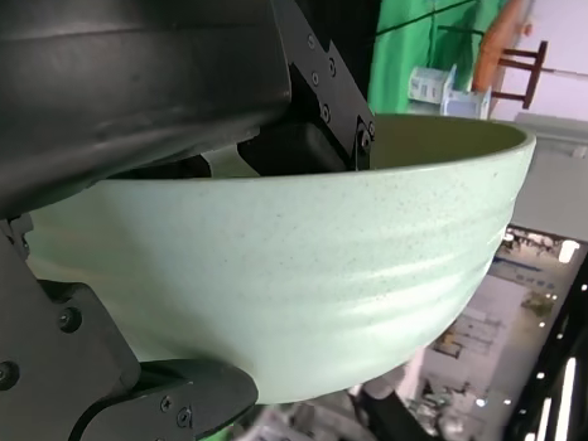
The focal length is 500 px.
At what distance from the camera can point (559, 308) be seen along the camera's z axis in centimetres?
557.6

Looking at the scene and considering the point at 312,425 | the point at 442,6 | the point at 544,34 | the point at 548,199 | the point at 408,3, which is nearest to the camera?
the point at 408,3

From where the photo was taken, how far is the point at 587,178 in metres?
1.173

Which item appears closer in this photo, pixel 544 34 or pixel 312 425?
pixel 544 34

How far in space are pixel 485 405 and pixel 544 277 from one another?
5.753 ft

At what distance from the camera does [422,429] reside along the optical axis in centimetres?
187.7

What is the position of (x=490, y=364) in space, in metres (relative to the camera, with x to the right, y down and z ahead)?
(2.401, 1.769, 5.879)

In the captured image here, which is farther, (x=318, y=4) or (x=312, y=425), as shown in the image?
(x=312, y=425)

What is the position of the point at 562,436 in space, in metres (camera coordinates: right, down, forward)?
(3.203, 2.583, 5.640)

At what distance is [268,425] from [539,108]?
2001 millimetres

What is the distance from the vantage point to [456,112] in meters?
0.779

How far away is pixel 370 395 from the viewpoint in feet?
5.750

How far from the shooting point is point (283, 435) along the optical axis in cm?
254.4

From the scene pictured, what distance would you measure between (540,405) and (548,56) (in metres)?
5.281

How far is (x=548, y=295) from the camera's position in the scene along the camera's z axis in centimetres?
560.6

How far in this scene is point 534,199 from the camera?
1.150 metres

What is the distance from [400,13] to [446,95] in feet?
0.501

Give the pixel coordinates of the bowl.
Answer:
(294,284)
